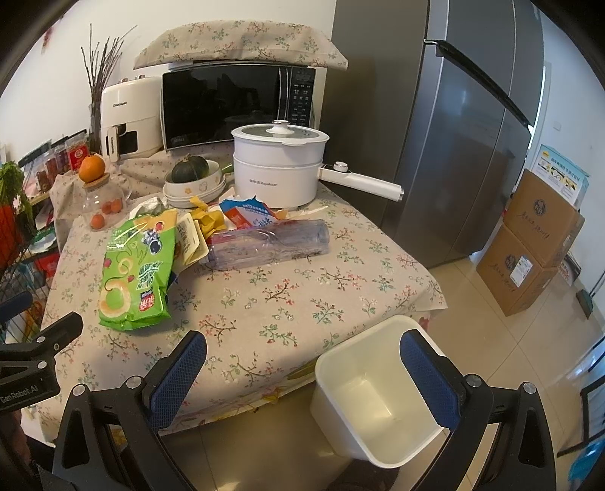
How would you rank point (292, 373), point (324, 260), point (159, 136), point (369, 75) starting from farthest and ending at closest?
point (159, 136) → point (369, 75) → point (324, 260) → point (292, 373)

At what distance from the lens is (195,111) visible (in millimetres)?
491

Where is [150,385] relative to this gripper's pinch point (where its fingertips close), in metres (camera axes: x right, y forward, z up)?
(-0.056, -0.067, -0.007)

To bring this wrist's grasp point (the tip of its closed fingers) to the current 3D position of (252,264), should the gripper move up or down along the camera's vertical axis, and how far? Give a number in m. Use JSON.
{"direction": "up", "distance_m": 0.038}

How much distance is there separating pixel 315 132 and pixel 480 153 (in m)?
0.554

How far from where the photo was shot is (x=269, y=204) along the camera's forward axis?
523 mm

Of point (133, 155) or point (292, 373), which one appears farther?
point (133, 155)

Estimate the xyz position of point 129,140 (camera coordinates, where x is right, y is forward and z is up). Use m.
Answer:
(-0.551, 0.502, 0.396)

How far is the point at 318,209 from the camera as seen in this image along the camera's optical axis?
57.2 cm

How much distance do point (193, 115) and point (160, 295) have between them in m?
0.536

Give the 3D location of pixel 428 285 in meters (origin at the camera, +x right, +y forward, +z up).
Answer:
(0.243, 0.410, -0.040)

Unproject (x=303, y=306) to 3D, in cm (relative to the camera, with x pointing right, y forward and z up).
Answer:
(-0.1, 34.5, -6.1)

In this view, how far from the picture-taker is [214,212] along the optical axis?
0.421 metres

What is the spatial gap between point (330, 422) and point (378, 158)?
69.4cm

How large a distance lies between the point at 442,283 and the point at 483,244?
1.574 feet

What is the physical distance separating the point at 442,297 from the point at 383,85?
609 millimetres

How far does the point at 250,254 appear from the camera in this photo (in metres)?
0.390

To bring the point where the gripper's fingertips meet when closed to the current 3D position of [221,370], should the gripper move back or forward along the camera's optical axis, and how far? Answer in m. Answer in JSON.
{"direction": "forward", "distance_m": 0.124}

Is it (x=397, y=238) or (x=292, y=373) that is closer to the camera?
(x=292, y=373)

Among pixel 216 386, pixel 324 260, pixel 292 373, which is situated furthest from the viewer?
pixel 324 260

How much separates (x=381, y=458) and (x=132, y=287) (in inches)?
19.45

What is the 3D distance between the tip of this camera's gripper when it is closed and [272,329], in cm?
19.2

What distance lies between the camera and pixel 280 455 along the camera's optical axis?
0.398 m

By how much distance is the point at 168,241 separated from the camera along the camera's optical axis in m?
0.292

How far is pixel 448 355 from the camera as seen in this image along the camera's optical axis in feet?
2.034

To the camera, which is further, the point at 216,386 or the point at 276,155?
the point at 276,155

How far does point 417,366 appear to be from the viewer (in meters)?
0.086
